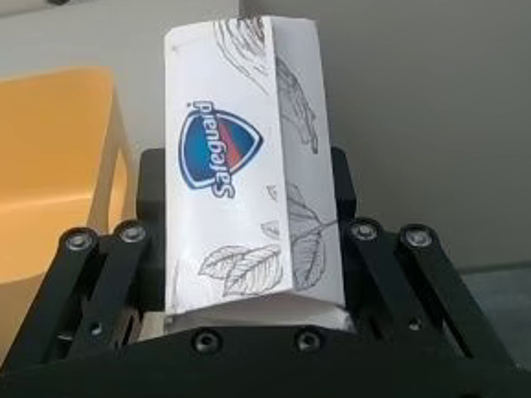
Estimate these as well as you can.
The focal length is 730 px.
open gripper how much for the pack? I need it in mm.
Roughly 35 millimeters
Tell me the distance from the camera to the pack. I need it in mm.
Roughly 145 millimeters
